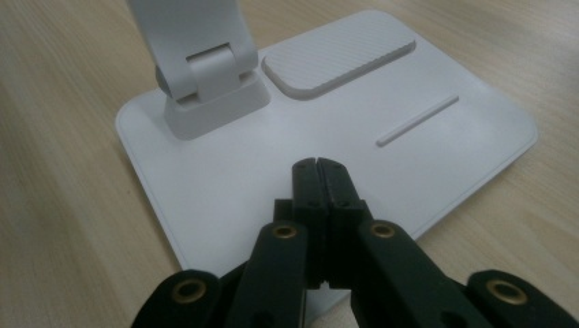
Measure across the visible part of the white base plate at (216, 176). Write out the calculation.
Actual size ≈ 17.7 cm
Opposite edges: (146, 192), (526, 114)
Size in pixels = √((526 - 146)² + (192 - 114)²) = 388 px
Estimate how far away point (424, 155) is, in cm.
12.8
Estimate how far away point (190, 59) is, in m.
0.109
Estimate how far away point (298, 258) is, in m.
0.061
